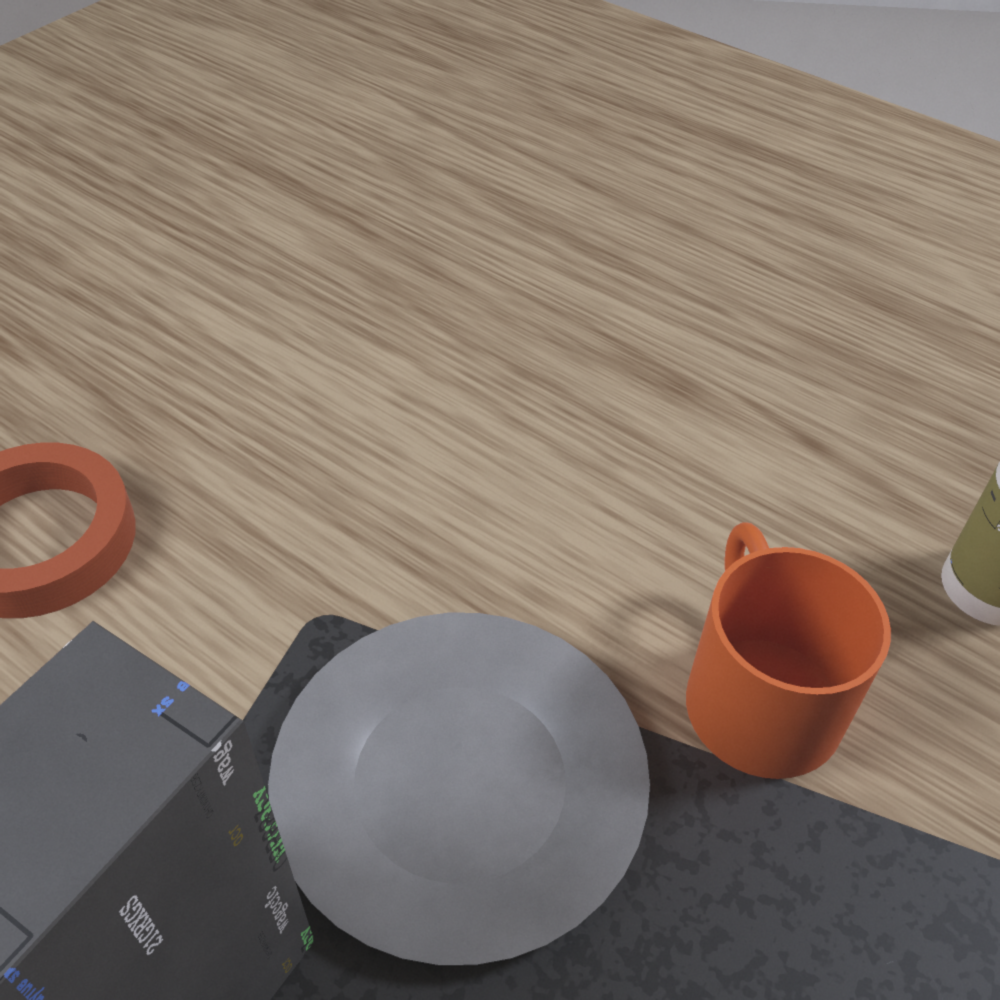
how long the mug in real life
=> 4.4 in
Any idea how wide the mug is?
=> 3.0 in
